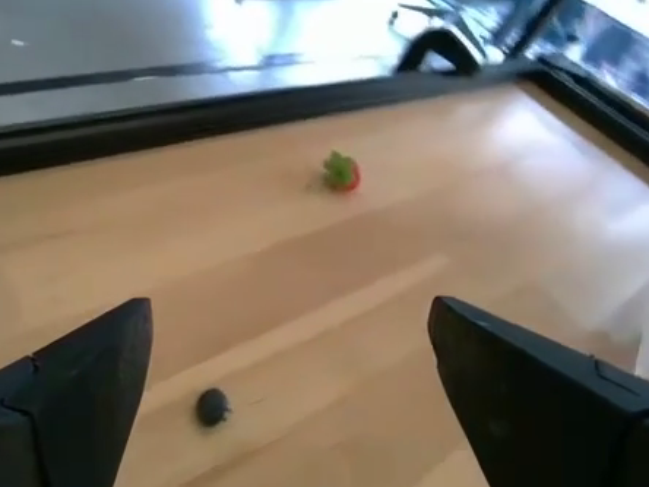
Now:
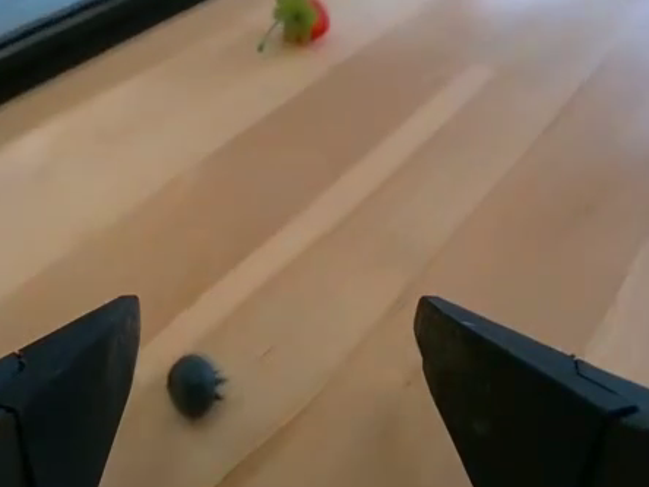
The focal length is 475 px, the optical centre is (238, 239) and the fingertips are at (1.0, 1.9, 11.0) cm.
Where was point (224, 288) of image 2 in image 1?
[243, 351]
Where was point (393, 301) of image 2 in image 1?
[348, 392]
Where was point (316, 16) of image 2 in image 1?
[353, 179]
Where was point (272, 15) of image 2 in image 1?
[322, 164]
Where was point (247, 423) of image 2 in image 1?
[236, 441]
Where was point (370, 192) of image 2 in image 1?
[351, 318]
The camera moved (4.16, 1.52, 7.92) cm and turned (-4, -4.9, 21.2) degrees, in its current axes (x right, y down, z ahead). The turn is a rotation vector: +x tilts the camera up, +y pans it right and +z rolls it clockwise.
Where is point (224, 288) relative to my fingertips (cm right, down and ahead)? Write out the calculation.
Same point in image 1: (243, 351)
Lens distortion: small
Without the rotation = (243, 351) rotated by (4, 4.9, -21.2) degrees = (317, 301)
Disparity in x = 317 − 224 = 93 px
Pixels from centre = 317 − 238 = 79 px
Depth = (focal length × move right − pixels from centre × move ahead) / disparity = (475 × 4.16 − 79 × 7.92) / 93 = (1976 − 625.68) / 93 = 1350.32 / 93 = 14.5 cm
Right of the camera = (x − centre x) × depth / focal length = (224 − 238) × 14.5 / 475 = -0.4 cm
Down from the camera = (y − centre y) × depth / focal length = (288 − 239) × 14.5 / 475 = 1.5 cm
Offset = (right, down, depth) − fingertips = (-0.4, 1.5, 14.5) − (1.0, 1.9, 11.0) = (-1.4, -0.4, 3.5) cm
Is that point where the fingertips would close? no
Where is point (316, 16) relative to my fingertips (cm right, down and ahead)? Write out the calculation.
Same point in image 1: (353, 179)
Lens distortion: small
Without the rotation = (353, 179) rotated by (4, 4.9, -21.2) degrees = (361, 97)
Disparity in y = 97 − 16 = 81 px
Pixels from centre = 97 − 239 = -142 px
Depth = (focal length × move down − pixels from centre × move ahead) / disparity = (475 × 1.52 − (-142) × 7.92) / 81 = (722 − (-1124.64)) / 81 = 1846.64 / 81 = 22.8 cm
Right of the camera = (x − centre x) × depth / focal length = (316 − 238) × 22.8 / 475 = 3.7 cm
Down from the camera = (y − centre y) × depth / focal length = (16 − 239) × 22.8 / 475 = -10.7 cm
Offset = (right, down, depth) − fingertips = (3.7, -10.7, 22.8) − (1.0, 1.9, 11.0) = (2.7, -12.6, 11.8) cm
Is that point where the fingertips would close? no
